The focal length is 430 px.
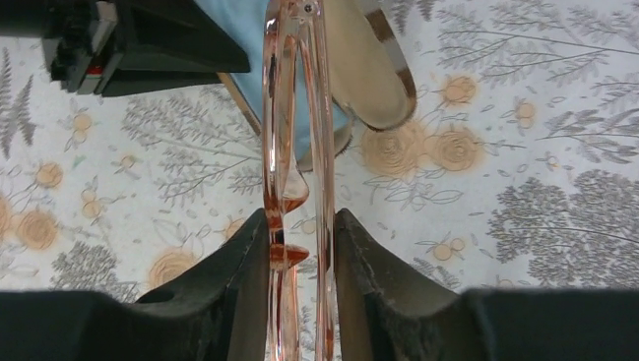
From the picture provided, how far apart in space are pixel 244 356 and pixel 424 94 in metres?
0.23

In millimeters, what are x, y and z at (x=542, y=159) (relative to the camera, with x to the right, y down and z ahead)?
(145, -14, 280)

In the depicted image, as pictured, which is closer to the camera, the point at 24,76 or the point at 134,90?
the point at 134,90

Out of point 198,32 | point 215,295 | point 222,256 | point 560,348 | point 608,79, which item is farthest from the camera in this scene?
point 608,79

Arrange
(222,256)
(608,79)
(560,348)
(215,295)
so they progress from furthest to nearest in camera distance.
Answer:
(608,79) > (222,256) > (215,295) > (560,348)

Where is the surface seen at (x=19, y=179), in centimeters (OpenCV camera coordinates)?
(-21.1, -0.1, 29.0)

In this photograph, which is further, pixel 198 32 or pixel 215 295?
pixel 198 32

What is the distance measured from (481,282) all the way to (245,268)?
0.23 m

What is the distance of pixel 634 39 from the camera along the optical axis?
27.5cm

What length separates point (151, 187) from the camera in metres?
0.29

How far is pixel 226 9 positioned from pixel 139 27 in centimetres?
6.6

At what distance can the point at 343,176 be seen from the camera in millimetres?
284

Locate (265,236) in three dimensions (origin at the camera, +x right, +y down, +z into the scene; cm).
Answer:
(-1.5, 1.5, 11.7)

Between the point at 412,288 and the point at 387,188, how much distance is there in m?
0.21

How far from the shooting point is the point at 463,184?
282 millimetres

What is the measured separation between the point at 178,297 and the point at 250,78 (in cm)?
20.5

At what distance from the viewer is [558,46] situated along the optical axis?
0.908 ft

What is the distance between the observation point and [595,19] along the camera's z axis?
0.28 metres

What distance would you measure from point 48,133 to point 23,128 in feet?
0.06

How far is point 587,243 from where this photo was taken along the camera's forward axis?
28.2cm

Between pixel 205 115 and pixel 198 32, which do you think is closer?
pixel 198 32

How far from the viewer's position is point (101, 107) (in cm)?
28.7

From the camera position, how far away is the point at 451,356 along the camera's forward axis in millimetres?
39
